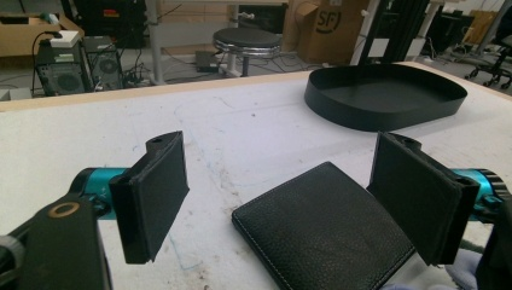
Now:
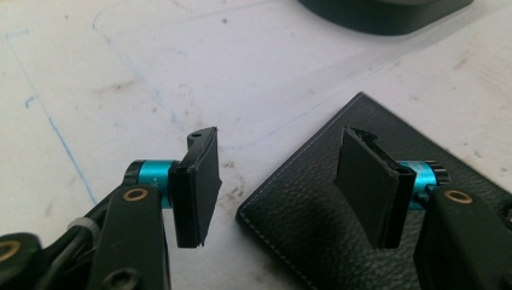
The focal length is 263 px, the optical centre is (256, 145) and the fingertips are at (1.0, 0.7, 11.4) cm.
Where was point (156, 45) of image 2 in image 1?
[207, 125]
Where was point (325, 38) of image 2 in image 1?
[321, 130]
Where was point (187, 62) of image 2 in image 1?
[224, 136]
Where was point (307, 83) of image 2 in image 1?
[299, 156]
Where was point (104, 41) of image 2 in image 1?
[178, 121]
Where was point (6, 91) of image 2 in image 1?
[125, 142]
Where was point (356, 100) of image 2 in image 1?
[324, 165]
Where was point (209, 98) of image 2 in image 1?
[232, 157]
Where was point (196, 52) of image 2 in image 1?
[230, 131]
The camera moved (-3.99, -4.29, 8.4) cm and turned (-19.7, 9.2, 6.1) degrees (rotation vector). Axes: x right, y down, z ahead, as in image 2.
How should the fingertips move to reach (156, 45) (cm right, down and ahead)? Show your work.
Same point in image 1: (207, 125)
Lens distortion: small, but the point shifts too little to triangulate reliably
Depth ≈ 19.0 cm
Right of the camera = (x - centre x) × depth / focal length = (156 - 256) × 19.0 / 263 = -7.2 cm
Down from the camera = (y - centre y) × depth / focal length = (45 - 145) × 19.0 / 263 = -7.2 cm
From the fingertips = (right, down, depth) - fingertips = (-7.2, -7.2, 19.0) - (1.0, 0.7, 11.4) = (-8.2, -7.9, 7.6) cm
Is that point where the fingertips would close? no
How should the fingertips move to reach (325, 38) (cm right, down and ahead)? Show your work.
Same point in image 1: (321, 130)
Lens distortion: small
Without the rotation = (321, 130) rotated by (19.7, -9.2, -6.1) degrees = (274, 30)
Parallax in x = 274 - 325 = -51 px
Pixels from centre = 274 - 256 = 18 px
Depth = (focal length × move right - pixels from centre × move ahead) / parallax = (263 × (-3.99) - 18 × 8.4) / (-51) = (-1049.37 - 151.2) / (-51) = -1200.57 / (-51) = 23.5 cm
Right of the camera = (x - centre x) × depth / focal length = (325 - 256) × 23.5 / 263 = 6.2 cm
Down from the camera = (y - centre y) × depth / focal length = (38 - 145) × 23.5 / 263 = -9.6 cm
From the fingertips = (right, down, depth) - fingertips = (6.2, -9.6, 23.5) - (1.0, 0.7, 11.4) = (5.2, -10.3, 12.1) cm
Is that point where the fingertips would close? no
